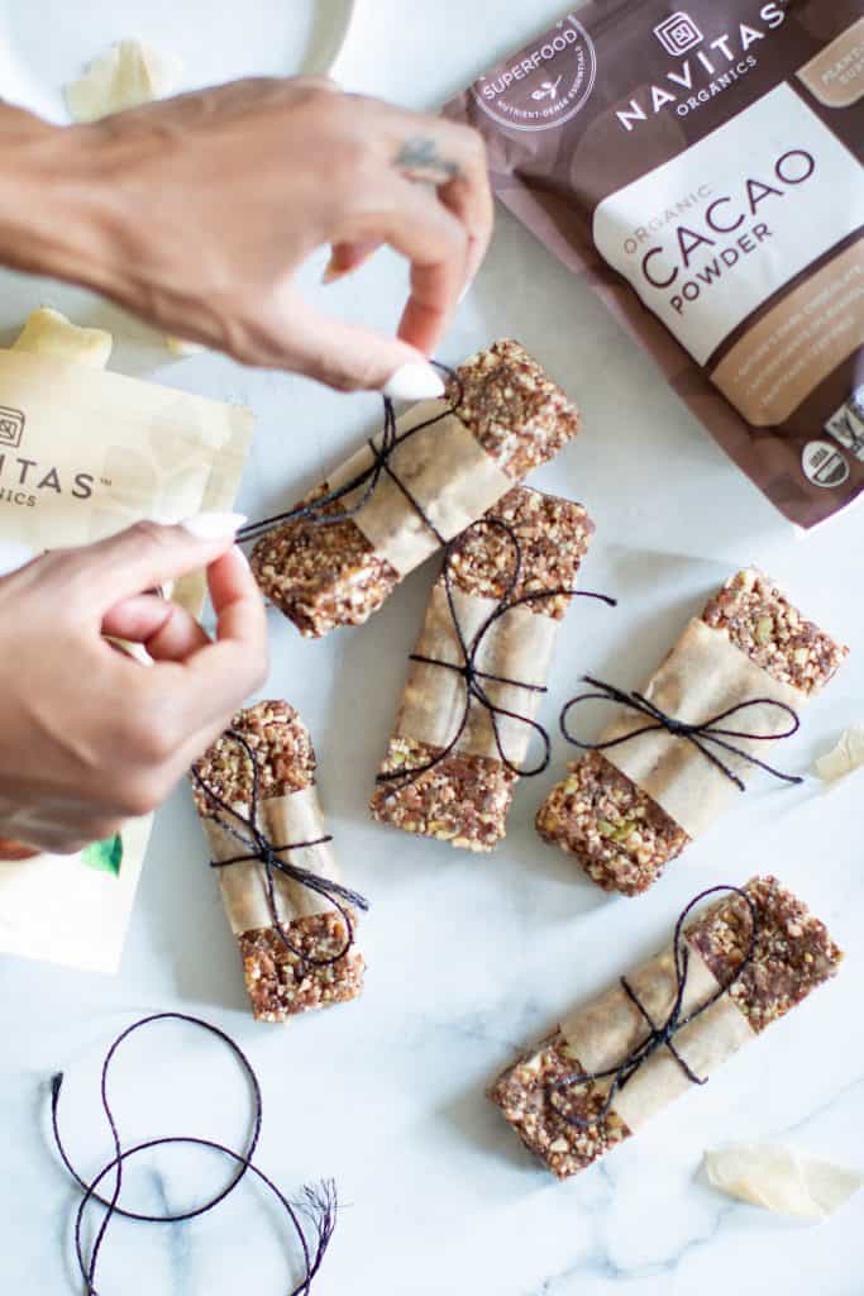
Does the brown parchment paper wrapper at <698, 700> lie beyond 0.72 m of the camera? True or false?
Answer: False.
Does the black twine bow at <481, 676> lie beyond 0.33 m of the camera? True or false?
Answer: True.
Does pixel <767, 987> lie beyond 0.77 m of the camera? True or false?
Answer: False.
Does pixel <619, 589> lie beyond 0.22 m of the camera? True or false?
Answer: True.
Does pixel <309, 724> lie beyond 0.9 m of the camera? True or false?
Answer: False.
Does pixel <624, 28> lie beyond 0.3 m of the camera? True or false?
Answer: True.
